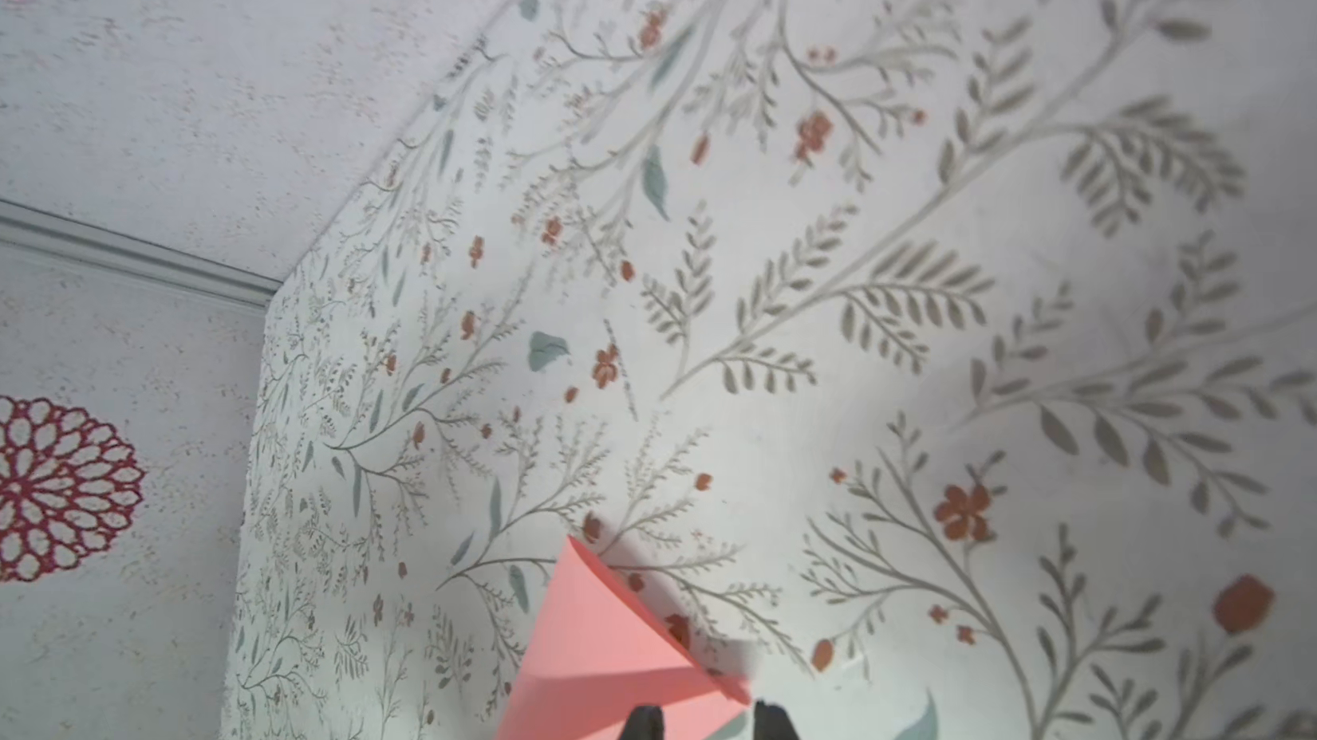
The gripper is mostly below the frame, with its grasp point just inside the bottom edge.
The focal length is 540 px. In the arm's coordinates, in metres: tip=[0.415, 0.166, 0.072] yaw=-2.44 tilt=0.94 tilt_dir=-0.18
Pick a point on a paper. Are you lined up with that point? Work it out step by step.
Paper: at (605, 661)
Where the gripper would land if lowered straight down: (852, 678)
Error right in the picture ≈ -0.085 m
Error up in the picture ≈ -0.004 m
Picture right, in the arm's axes = (cos(yaw), sin(yaw)) = (cos(-2.44), sin(-2.44)) = (-0.764, -0.645)
Picture up, in the arm's axes = (-sin(yaw), cos(yaw)) = (0.645, -0.764)
Move = error right × picture right + error up × picture up = -0.085 × (-0.764, -0.645) + (-0.004) × (0.645, -0.764) = (0.062, 0.058) m
Goal = tip + move = (0.415, 0.166) + (0.062, 0.058) = (0.477, 0.224) m
Distance to move = √(0.062² + 0.058²) = 0.085 m
Lined up (within 0.02 m)? 0.085 ≥ 0.02, so no
